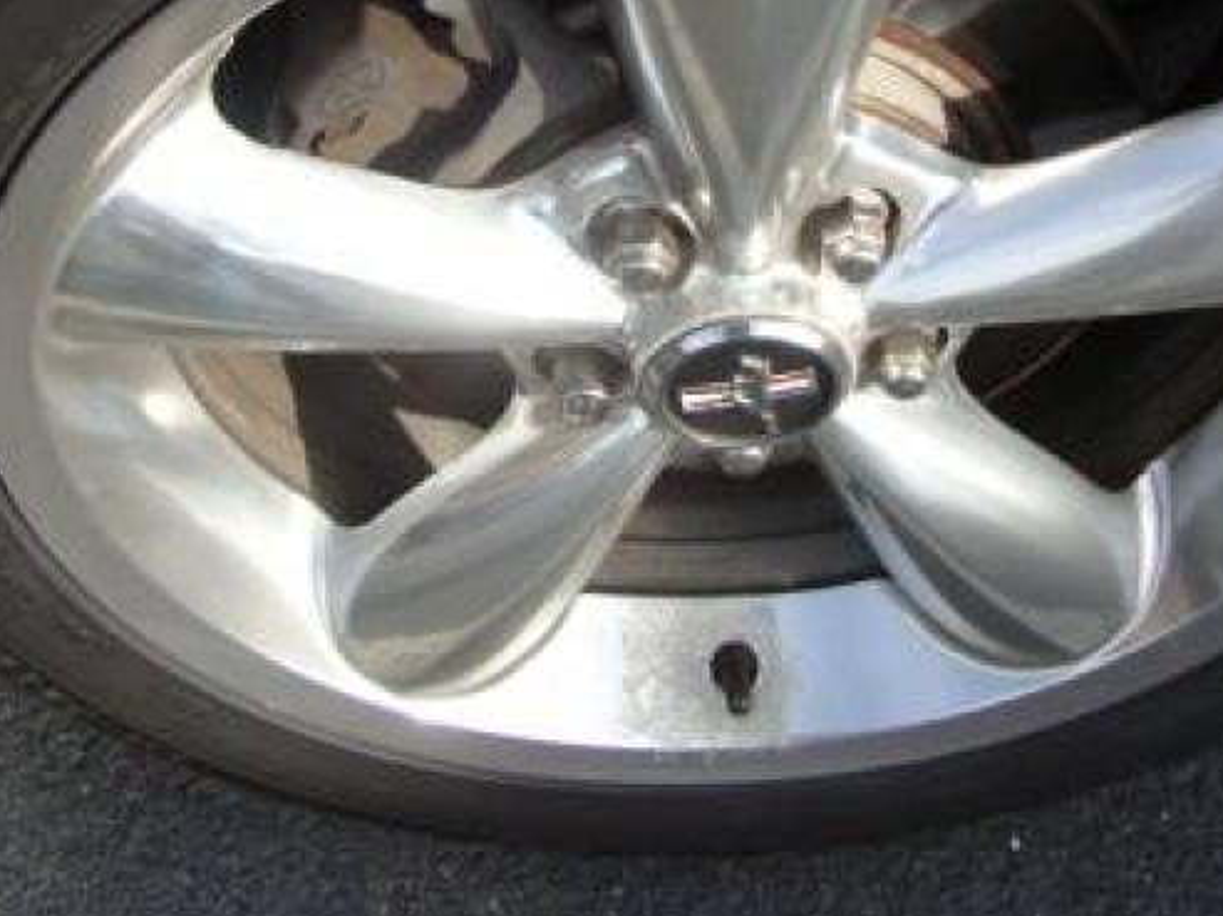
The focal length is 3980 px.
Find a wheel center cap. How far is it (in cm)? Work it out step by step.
Location: (745, 381)
Edges: (651, 388), (842, 373)
Apparent size = sqrt((842 - 651)**2 + (388 - 373)**2) = 192 px
Actual size ~ 6.4 cm
Depth = focal length * actual size / apparent size = 3980 * 6.4 / 192 = 132.7 cm
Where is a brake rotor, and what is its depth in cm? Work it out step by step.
Location: (547, 88)
Edges: (189, 363), (1127, 50)
Apparent size = sqrt((1127 - 189)**2 + (363 - 50)**2) = 989 px
Actual size ~ 33.8 cm
Depth = focal length * actual size / apparent size = 3980 * 33.8 / 989 = 136.0 cm
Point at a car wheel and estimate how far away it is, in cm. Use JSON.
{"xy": [723, 65], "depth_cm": 124.9}
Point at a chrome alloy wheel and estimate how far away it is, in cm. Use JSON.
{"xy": [740, 323], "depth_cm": 131.5}
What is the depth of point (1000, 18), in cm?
136.8
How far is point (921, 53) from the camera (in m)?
1.356
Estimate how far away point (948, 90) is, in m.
1.364
